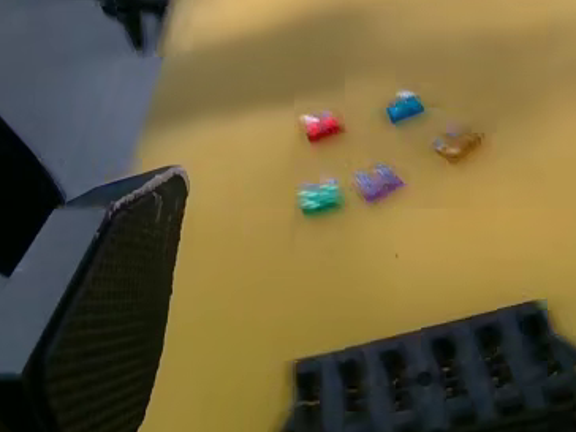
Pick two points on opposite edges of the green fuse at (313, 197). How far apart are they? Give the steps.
Real size ~ 2.2 cm
Edge pixels: (298, 202), (339, 191)
Apparent size = sqrt((339 - 298)**2 + (202 - 191)**2) = 42 px
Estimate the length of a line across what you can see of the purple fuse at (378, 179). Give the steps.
Real size ~ 2.0 cm
Edge pixels: (359, 192), (393, 171)
Apparent size = sqrt((393 - 359)**2 + (192 - 171)**2) = 40 px
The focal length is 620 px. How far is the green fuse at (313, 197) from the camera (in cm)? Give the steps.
Distance from the camera = focal length * real size / apparent size = 620 * 2.2 / 42 = 32.5 cm
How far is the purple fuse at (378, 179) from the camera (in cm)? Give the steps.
Distance from the camera = focal length * real size / apparent size = 620 * 2.0 / 40 = 31.0 cm
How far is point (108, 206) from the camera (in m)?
0.074
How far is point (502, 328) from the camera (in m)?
0.209
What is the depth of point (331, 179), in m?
0.320
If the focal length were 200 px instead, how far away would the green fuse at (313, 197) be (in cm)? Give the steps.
Distance from the camera = focal length * real size / apparent size = 200 * 2.2 / 42 = 10.5 cm
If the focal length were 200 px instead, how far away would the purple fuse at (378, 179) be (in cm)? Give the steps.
Distance from the camera = focal length * real size / apparent size = 200 * 2.0 / 40 = 10.0 cm
